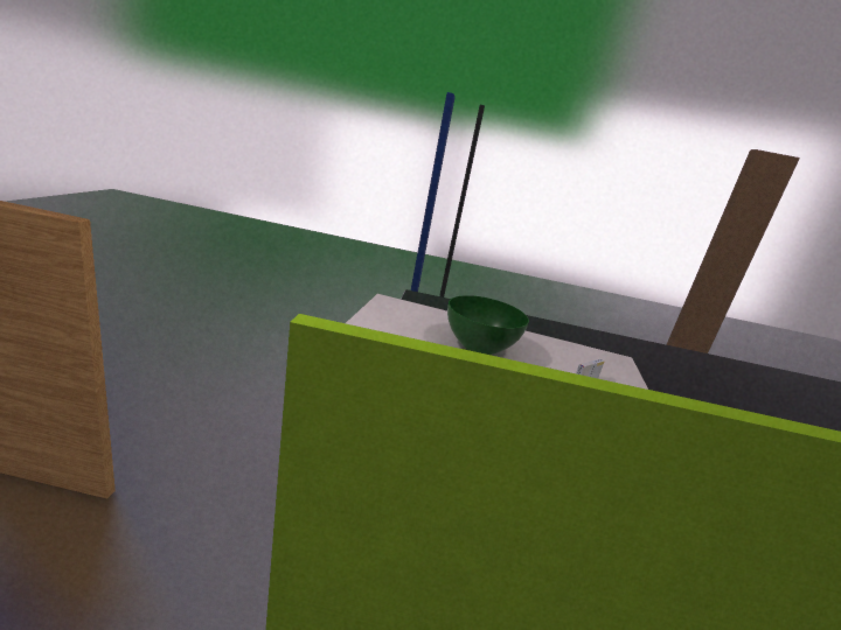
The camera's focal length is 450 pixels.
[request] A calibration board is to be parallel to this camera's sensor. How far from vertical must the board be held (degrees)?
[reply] ~22°
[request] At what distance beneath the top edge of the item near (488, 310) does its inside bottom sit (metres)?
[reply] ~0.08 m
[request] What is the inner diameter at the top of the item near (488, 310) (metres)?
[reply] ~0.16 m
